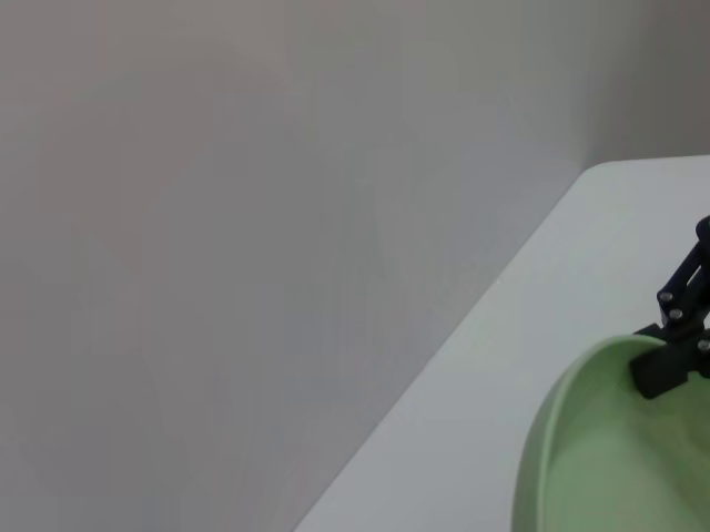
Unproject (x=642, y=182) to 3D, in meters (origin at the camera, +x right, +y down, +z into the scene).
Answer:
(0.343, -0.101, 0.792)

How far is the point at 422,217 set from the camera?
64.3 centimetres

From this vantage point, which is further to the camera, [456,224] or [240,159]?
[456,224]

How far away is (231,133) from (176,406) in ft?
0.66

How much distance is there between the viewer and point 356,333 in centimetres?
60.4

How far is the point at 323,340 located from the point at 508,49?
14.15 inches

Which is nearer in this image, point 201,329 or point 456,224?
point 201,329

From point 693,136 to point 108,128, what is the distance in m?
0.79

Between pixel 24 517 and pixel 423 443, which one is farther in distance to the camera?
pixel 423 443

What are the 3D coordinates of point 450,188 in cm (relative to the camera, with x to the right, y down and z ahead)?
(10.2, -7.9, 66.6)

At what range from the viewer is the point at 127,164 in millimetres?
436

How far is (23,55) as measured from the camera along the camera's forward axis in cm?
38.6

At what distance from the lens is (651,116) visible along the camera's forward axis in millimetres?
900

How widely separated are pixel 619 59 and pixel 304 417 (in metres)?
0.60

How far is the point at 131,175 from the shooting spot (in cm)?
43.9

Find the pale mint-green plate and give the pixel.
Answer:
[621,454]

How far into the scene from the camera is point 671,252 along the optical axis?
2.167ft

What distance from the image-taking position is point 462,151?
0.67m
